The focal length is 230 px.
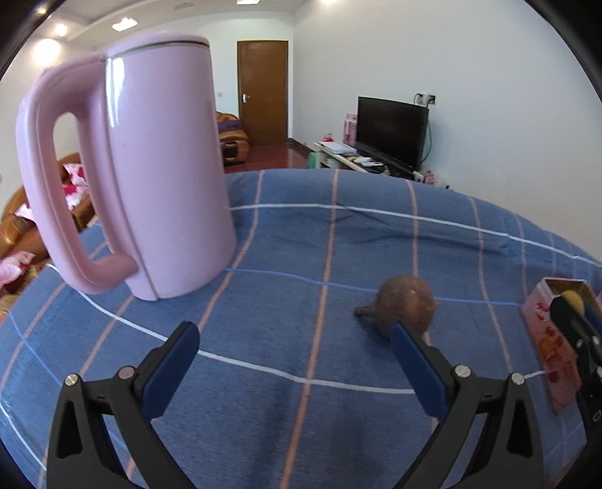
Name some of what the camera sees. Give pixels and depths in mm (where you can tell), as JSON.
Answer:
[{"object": "tall pink kettle", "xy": [151, 166], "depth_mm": 124}, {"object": "cloth", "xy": [320, 263], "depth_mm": 219}, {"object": "passion fruit", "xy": [406, 304], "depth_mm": 135}, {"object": "pink tin", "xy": [548, 339]}]

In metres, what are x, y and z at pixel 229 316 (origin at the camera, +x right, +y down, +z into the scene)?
(-0.051, 0.047, 0.172)

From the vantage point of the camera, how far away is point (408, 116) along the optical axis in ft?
3.822

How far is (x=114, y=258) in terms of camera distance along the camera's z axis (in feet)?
0.443

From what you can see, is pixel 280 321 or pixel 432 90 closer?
pixel 280 321

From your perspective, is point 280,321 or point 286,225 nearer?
point 280,321

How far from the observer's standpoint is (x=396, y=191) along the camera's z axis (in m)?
0.233

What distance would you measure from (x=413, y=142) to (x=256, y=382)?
1.582 metres

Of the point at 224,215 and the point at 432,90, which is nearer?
the point at 224,215

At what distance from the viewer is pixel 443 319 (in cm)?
16.7

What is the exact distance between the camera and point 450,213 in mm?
217

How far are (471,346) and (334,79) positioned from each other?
2.913 metres

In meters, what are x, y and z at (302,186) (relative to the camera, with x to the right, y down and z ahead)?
(0.009, -0.080, 0.251)

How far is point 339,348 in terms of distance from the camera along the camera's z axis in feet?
0.496

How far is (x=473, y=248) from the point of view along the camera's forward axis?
0.205 metres

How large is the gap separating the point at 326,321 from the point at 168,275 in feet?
0.444

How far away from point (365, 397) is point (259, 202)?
225mm

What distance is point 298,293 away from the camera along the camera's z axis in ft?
0.628
